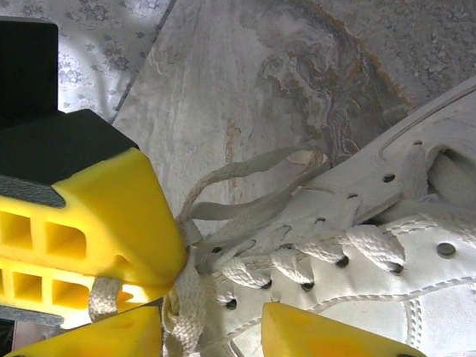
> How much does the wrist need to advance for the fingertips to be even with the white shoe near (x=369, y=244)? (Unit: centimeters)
Approximately 0.8 cm.
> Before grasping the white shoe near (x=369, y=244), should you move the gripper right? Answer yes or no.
Yes.
